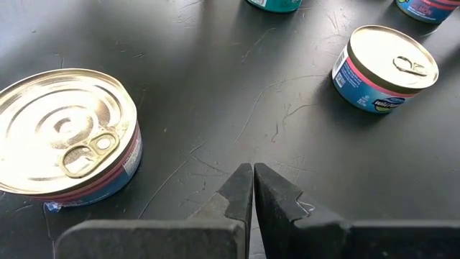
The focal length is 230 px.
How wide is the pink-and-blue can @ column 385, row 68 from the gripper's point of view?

I'd put it at 75 millimetres.

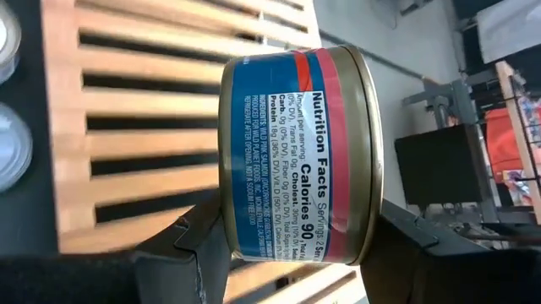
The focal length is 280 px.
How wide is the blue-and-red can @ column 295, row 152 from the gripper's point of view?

I'd put it at 45 millimetres.

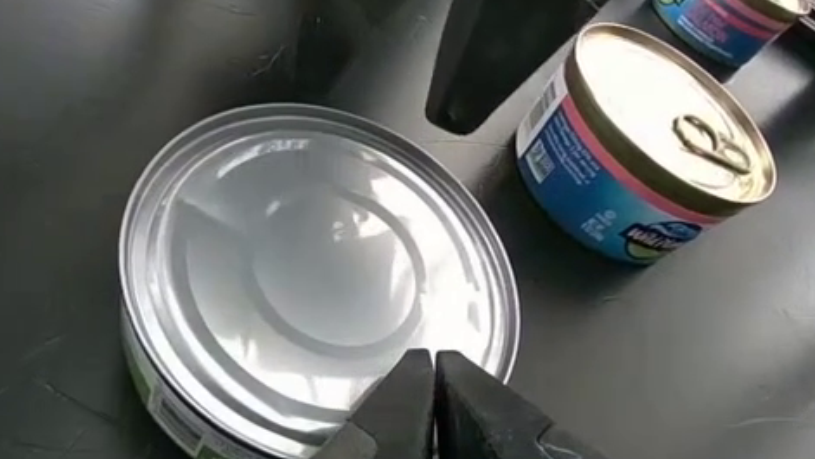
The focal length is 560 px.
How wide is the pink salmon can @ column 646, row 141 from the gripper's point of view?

I'd put it at 72 millimetres.

